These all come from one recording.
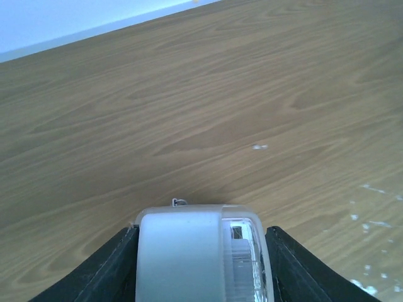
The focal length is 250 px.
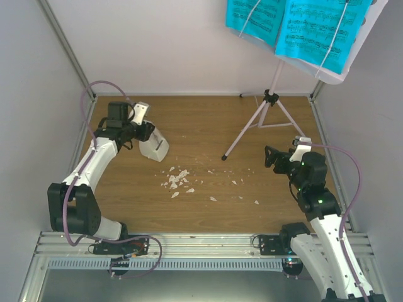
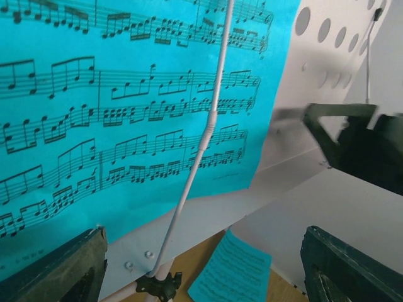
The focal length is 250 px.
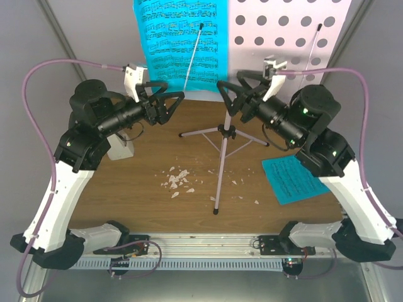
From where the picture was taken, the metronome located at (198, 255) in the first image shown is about 0.075 m away.
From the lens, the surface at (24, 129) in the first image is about 0.305 m away.
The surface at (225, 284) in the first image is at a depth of 0.076 m.
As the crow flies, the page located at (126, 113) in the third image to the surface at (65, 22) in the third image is 0.045 m.
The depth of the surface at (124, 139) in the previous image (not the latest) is 0.128 m.
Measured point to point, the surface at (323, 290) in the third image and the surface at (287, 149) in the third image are 0.233 m apart.
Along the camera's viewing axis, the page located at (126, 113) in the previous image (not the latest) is 0.121 m out.
